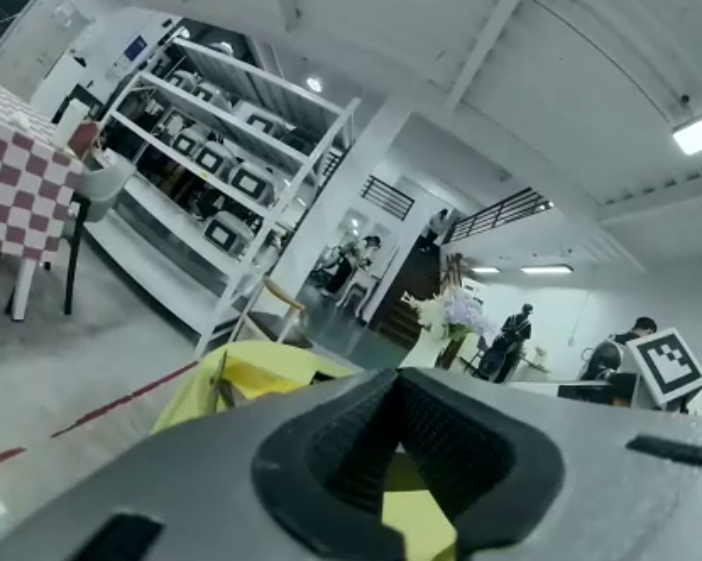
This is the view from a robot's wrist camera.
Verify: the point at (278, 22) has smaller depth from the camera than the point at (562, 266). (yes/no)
Yes
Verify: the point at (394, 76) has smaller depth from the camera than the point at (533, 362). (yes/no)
Yes
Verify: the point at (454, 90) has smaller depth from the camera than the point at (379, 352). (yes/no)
Yes
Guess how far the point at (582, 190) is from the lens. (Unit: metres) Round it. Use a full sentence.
In this image, the depth of the point at (582, 190) is roughly 2.0 m.
